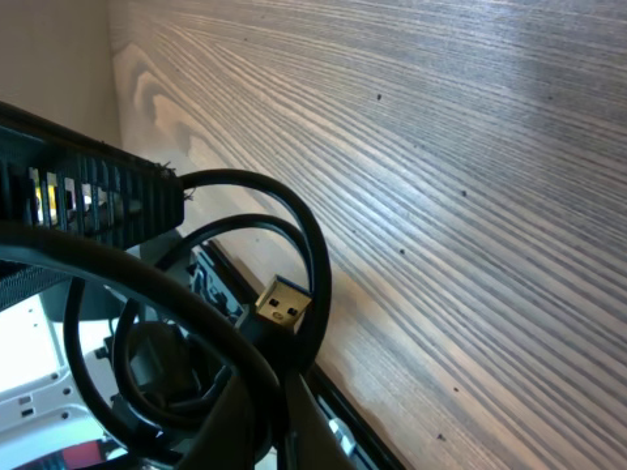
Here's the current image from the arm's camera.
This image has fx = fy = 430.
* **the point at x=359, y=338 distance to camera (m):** 0.336
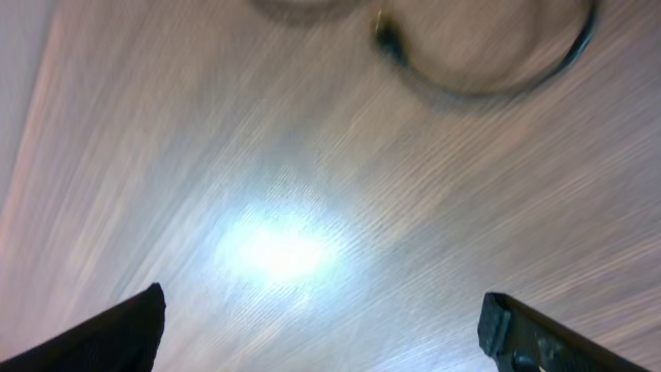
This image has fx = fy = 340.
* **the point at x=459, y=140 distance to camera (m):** 0.202
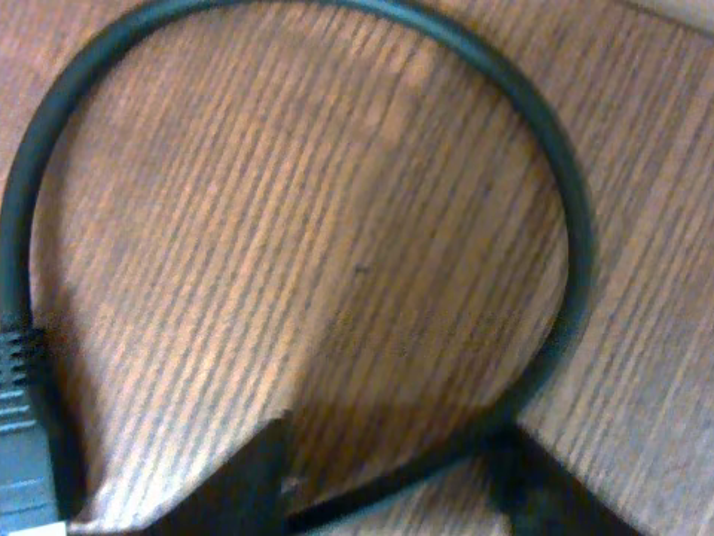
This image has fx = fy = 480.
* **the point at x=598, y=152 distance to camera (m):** 0.100
